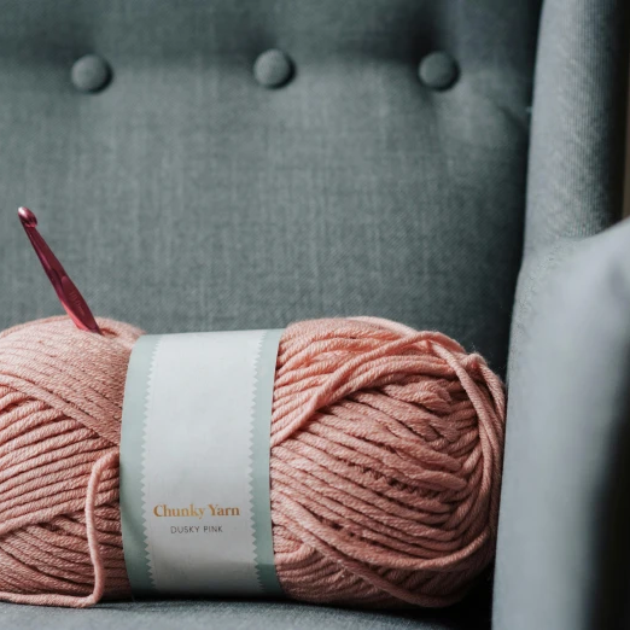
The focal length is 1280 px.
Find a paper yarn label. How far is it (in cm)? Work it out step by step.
Pixel: (198, 464)
Endpoints: (196, 594), (200, 333)
Size in the image = sqrt((200 - 196)**2 + (594 - 333)**2) = 261 px
True size ~ 8.3 cm
Distance from the camera = focal length * true size / size in the image = 1280 * 8.3 / 261 = 40.7 cm
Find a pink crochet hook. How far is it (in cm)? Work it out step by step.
Pixel: (58, 275)
Endpoints: (19, 208), (98, 333)
Size in the image = sqrt((98 - 19)**2 + (333 - 208)**2) = 148 px
True size ~ 5.1 cm
Distance from the camera = focal length * true size / size in the image = 1280 * 5.1 / 148 = 44.1 cm
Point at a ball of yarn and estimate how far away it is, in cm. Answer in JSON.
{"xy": [327, 462], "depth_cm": 39.5}
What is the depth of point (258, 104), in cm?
54.6
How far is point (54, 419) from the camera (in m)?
0.407
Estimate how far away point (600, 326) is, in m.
0.314
